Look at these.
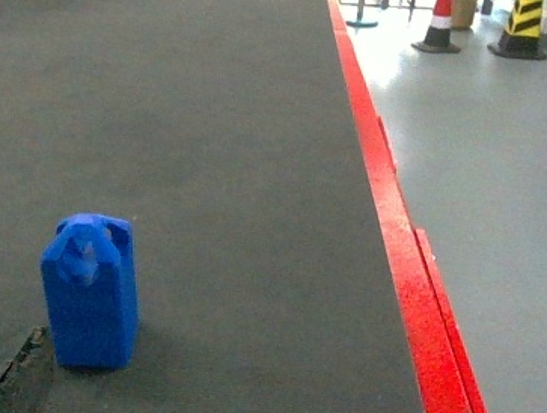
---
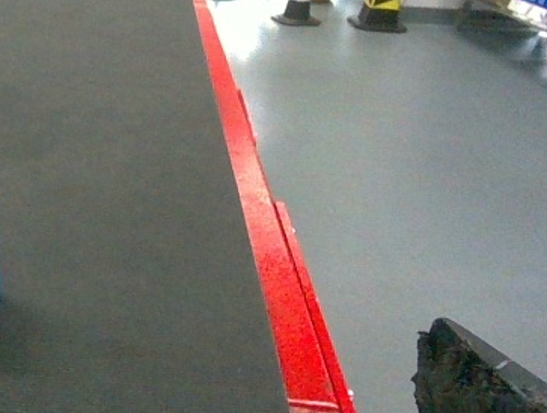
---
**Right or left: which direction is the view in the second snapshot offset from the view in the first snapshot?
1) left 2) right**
2

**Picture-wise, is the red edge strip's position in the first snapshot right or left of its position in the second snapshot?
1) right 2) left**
1

